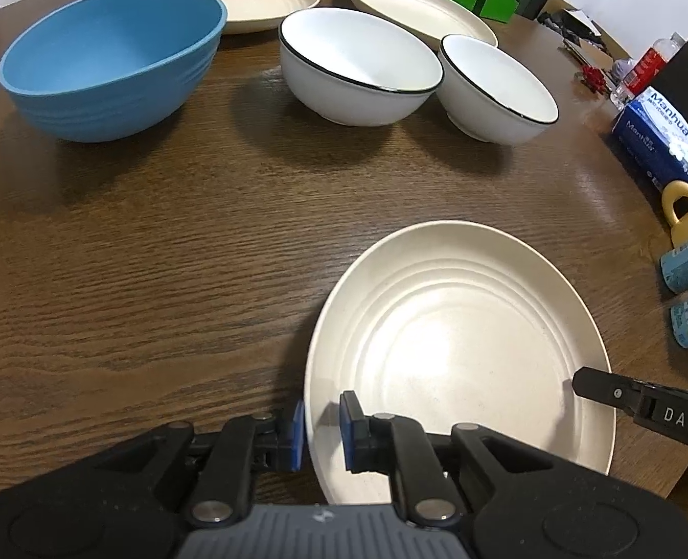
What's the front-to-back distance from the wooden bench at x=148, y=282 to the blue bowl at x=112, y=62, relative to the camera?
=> about 1.5 inches
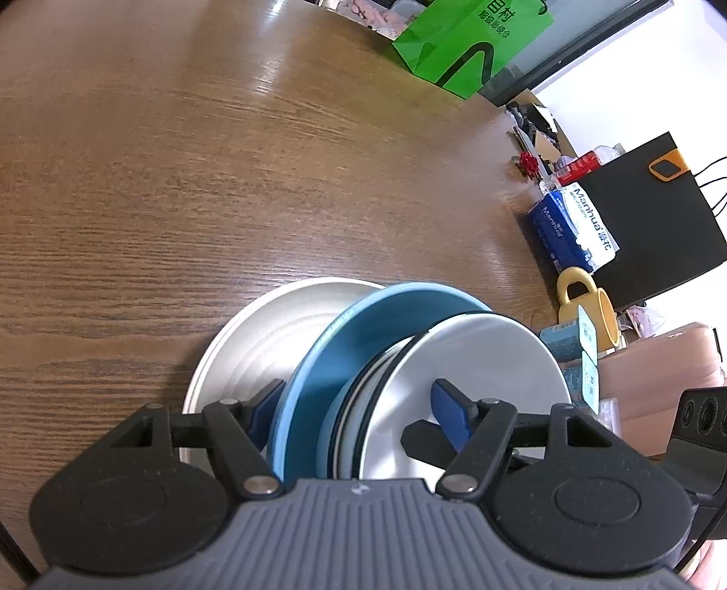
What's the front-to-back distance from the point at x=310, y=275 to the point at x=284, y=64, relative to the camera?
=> about 2.7 inches
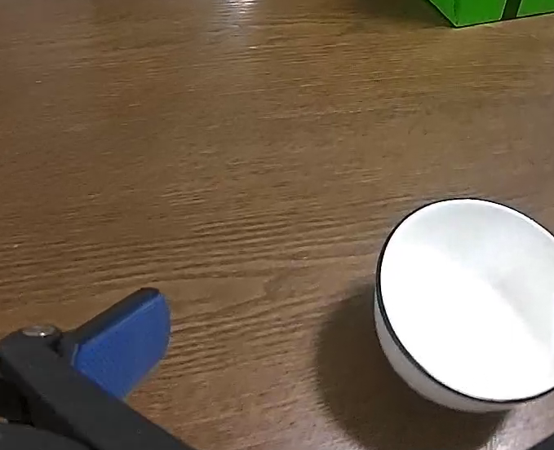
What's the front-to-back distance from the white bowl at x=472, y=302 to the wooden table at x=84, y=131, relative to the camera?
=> about 2.6 inches
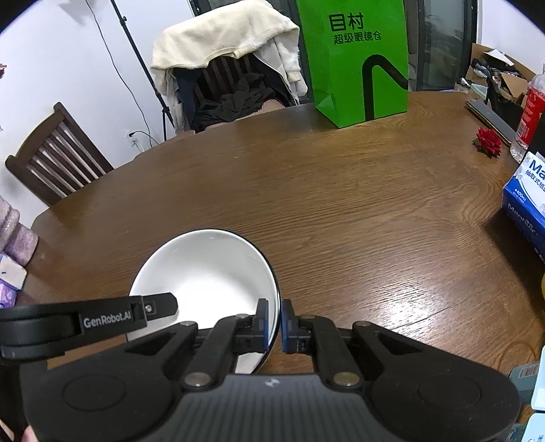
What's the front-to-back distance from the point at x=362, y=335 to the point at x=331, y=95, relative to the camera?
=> about 11.8 inches
